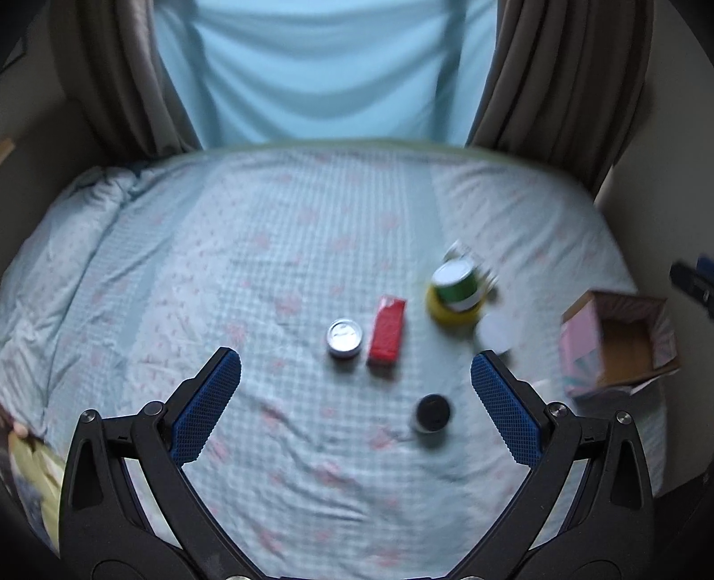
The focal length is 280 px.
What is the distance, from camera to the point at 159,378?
373 millimetres

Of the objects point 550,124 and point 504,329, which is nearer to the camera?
point 504,329

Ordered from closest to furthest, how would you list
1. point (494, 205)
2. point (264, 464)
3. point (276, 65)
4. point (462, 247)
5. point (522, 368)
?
point (264, 464) < point (522, 368) < point (462, 247) < point (494, 205) < point (276, 65)

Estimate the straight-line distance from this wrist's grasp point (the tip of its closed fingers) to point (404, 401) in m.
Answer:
0.30

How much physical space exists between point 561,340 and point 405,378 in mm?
318

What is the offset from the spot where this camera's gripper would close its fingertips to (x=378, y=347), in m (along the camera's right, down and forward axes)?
(0.031, 0.069, 0.257)

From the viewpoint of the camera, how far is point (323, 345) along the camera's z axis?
42.7 cm

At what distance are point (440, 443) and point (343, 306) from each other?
275 millimetres

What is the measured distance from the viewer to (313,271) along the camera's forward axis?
505mm

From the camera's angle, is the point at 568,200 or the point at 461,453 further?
the point at 568,200

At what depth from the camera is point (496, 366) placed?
99 mm

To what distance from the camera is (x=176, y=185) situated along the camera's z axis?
0.67m

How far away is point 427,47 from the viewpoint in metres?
0.67

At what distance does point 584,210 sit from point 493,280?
20.80 inches

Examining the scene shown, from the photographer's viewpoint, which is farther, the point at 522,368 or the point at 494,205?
the point at 494,205

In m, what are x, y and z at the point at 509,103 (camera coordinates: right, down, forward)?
(0.477, -0.535, 0.636)

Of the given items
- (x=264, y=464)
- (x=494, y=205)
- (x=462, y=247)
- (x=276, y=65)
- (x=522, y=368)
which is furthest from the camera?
(x=276, y=65)

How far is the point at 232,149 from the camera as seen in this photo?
2.495 feet

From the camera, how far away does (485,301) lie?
0.47m

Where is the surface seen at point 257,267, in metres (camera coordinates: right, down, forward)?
(-0.192, -0.015, 0.508)

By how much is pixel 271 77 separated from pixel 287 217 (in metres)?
0.64

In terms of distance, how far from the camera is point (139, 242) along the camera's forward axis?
1.803ft

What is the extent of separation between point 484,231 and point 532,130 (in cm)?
51.7

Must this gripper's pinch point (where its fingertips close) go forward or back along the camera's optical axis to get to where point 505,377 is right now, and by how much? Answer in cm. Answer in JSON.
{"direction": "back", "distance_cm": 3.9}

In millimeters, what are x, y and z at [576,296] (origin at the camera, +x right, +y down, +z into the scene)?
(482, 47, 462)

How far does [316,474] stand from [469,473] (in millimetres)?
223

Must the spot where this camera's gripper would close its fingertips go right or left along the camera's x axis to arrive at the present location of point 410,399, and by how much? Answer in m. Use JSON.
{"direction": "right", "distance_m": 0.080}
